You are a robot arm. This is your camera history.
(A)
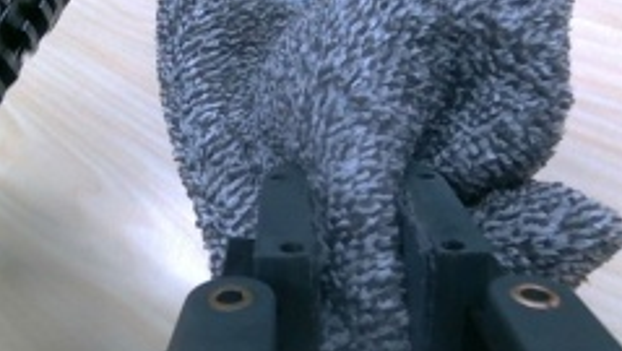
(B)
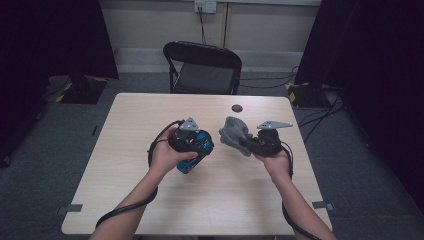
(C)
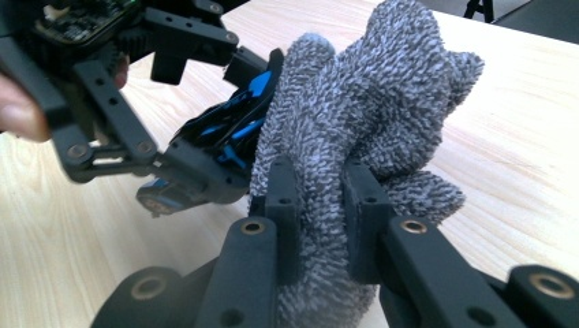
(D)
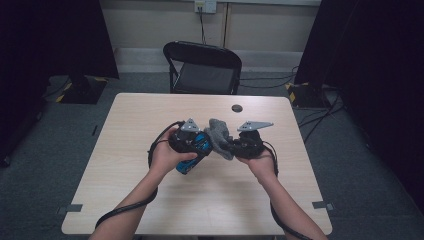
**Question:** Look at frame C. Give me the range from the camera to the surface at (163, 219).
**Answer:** ~27.1 cm.

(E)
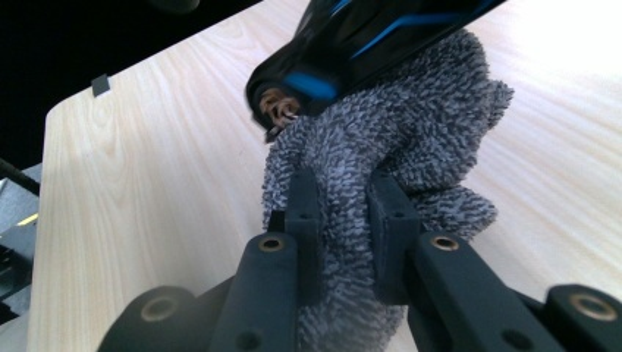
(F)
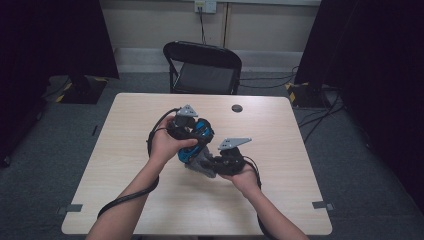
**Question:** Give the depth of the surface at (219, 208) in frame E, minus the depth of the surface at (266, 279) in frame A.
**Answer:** 15.7 cm.

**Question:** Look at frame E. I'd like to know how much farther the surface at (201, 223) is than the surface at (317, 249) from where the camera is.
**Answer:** ~15.2 cm.

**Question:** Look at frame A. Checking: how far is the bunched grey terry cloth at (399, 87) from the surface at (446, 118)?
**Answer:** ~1.2 cm.

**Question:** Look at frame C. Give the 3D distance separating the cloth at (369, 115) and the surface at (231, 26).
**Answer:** ~47.4 cm.

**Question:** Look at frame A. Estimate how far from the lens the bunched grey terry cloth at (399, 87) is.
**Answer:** ~9.3 cm.

